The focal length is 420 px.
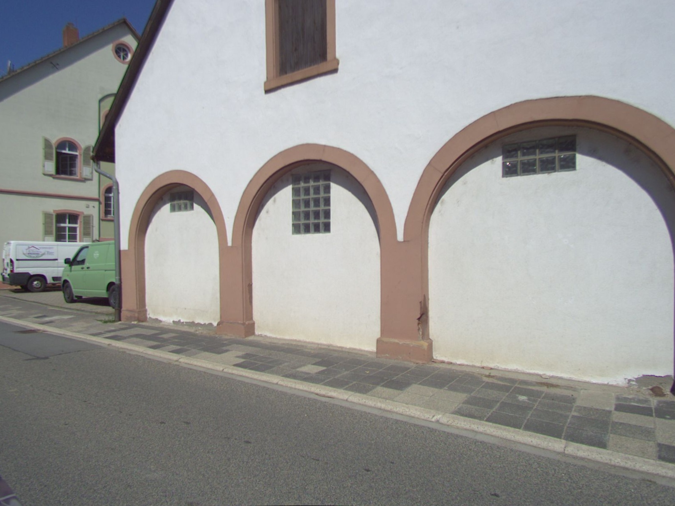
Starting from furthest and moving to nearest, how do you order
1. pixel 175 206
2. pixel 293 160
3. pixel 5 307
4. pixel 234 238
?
pixel 5 307 > pixel 175 206 > pixel 234 238 > pixel 293 160

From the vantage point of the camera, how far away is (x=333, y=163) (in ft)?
22.3

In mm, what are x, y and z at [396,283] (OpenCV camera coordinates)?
(824, 428, 6034)

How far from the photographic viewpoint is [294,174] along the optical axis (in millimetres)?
7202

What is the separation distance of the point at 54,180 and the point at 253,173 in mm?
18384

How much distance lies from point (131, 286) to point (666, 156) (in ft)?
31.3

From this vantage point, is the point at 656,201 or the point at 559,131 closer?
the point at 656,201

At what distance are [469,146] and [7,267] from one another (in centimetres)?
1980

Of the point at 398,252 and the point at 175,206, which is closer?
the point at 398,252

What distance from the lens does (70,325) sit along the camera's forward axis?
918 centimetres

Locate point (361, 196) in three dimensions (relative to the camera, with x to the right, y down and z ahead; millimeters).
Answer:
(360, -850, 6552)

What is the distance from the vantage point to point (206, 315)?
831 centimetres

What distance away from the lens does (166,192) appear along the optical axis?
354 inches

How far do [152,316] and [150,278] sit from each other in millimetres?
827

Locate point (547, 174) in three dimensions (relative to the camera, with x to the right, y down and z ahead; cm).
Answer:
(252, -92, 526)

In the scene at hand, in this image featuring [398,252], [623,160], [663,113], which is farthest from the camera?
[398,252]

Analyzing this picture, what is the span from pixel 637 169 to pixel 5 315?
14.3 m

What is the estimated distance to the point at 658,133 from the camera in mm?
4529

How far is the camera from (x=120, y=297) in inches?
449

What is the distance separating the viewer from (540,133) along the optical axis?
5310 mm

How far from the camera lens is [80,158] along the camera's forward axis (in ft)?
69.7

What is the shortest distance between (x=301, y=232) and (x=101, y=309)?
814 centimetres
